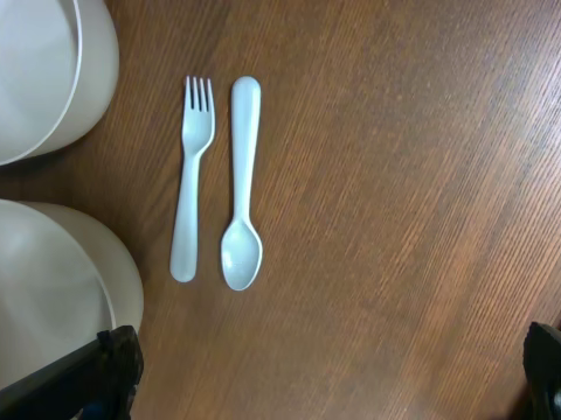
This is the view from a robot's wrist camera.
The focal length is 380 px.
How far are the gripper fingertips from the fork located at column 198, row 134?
9.3 inches
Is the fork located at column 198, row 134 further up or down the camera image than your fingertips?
up
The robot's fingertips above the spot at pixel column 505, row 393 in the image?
yes
